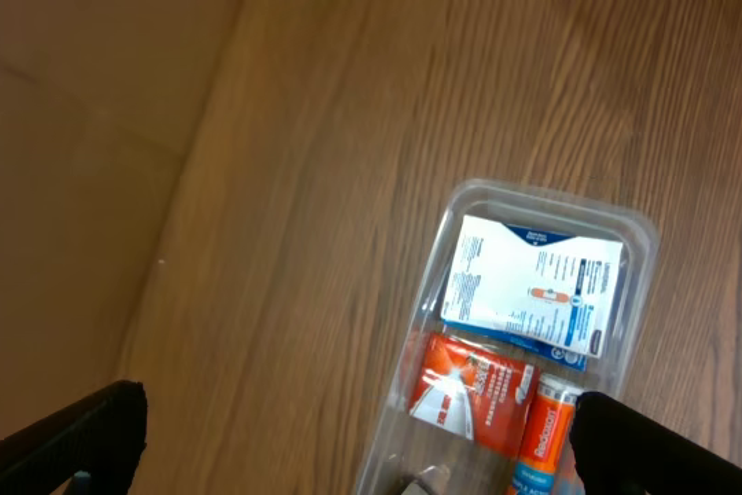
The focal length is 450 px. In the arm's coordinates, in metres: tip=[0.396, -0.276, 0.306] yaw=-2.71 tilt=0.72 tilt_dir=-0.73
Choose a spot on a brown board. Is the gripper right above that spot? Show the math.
Brown board: pixel (28, 206)
Where the gripper would land: (472, 355)
Error right in the image ≈ -0.356 m
Error up in the image ≈ 0.120 m
Image right, in the arm's axes = (cos(yaw), sin(yaw)) = (cos(-2.71), sin(-2.71)) = (-0.908, -0.418)
Image up, in the arm's axes = (-sin(yaw), cos(yaw)) = (0.418, -0.908)
Move = error right × image right + error up × image up = -0.356 × (-0.908, -0.418) + 0.120 × (0.418, -0.908) = (0.373, 0.040) m
New position = tip + move = (0.396, -0.276) + (0.373, 0.040) = (0.769, -0.236) m
Distance to move = √(0.373² + 0.040²) = 0.375 m
Lined up (within 0.02 m)? 0.375 ≥ 0.02, so no
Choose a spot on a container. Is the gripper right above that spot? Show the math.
Container: pixel (542, 197)
Where the gripper would land: (472, 355)
Error right in the image ≈ 0.062 m
Error up in the image ≈ 0.134 m
Image right, in the arm's axes = (cos(yaw), sin(yaw)) = (cos(-2.71), sin(-2.71)) = (-0.908, -0.418)
Image up, in the arm's axes = (-sin(yaw), cos(yaw)) = (0.418, -0.908)
Move = error right × image right + error up × image up = 0.062 × (-0.908, -0.418) + 0.134 × (0.418, -0.908) = (0.000, -0.148) m
New position = tip + move = (0.396, -0.276) + (0.000, -0.148) = (0.396, -0.424) m
Distance to move = √(0.000² + (-0.148)²) = 0.148 m
Lined up (within 0.02 m)? 0.148 ≥ 0.02, so no
